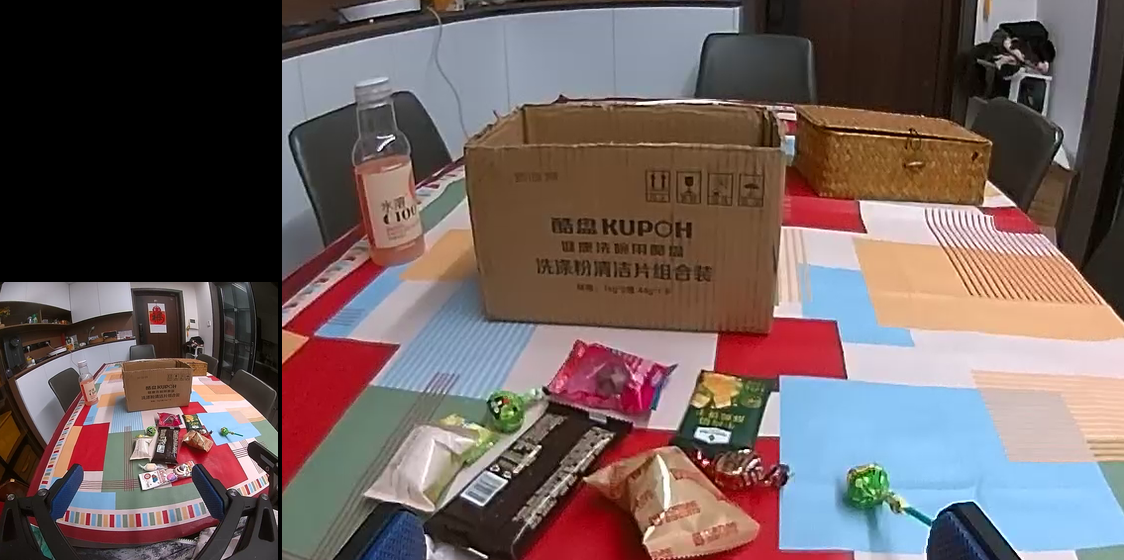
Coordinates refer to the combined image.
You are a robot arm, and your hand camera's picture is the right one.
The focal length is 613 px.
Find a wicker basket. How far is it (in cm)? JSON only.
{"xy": [890, 152], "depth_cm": 72.8}
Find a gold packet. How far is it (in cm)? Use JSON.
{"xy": [684, 501], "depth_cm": 28.1}
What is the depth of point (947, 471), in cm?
33.9
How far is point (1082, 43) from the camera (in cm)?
163.6
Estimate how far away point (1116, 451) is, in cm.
33.9
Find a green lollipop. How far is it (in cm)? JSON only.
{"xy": [871, 488], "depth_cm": 30.8}
